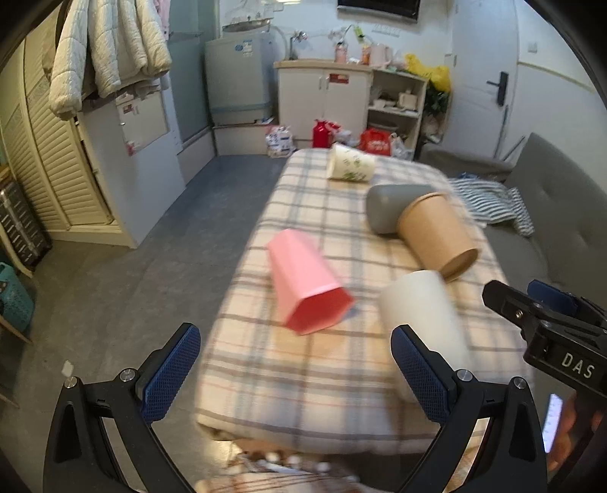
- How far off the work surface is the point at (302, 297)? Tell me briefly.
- It's 6.0 centimeters up.
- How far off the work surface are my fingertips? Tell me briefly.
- I'd estimate 9.2 centimeters.
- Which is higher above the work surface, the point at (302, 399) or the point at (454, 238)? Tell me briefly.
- It's the point at (454, 238).
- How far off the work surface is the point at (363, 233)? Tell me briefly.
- It's 0.0 centimeters up.
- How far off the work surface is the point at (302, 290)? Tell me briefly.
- Its height is 6.0 centimeters.
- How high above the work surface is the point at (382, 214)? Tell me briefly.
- Its height is 4.1 centimeters.
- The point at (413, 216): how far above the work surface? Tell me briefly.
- Its height is 5.8 centimeters.
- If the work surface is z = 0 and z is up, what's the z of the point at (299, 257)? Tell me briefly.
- Its height is 5.6 centimeters.
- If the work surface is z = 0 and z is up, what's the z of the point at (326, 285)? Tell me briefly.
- Its height is 6.1 centimeters.
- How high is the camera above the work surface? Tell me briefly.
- The camera is at 21.1 centimeters.
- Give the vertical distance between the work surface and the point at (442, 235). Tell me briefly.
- It's 6.5 centimeters up.
